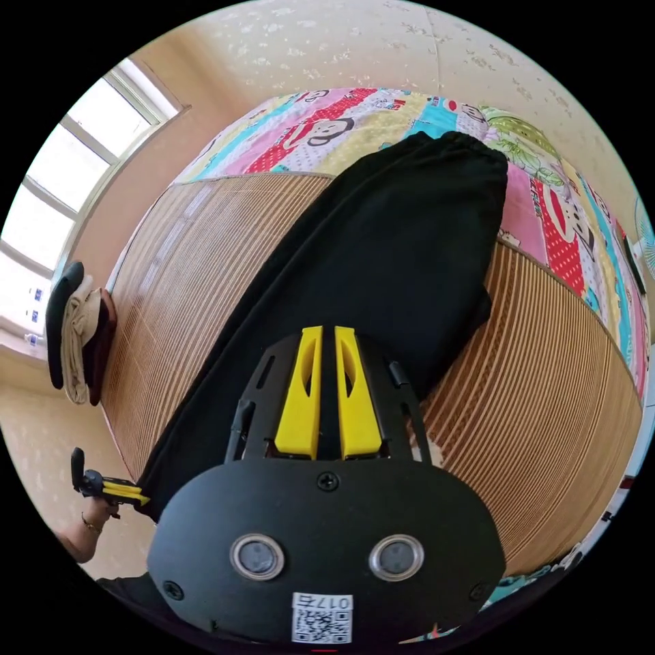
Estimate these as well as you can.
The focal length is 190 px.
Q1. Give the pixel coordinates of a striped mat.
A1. (205, 259)

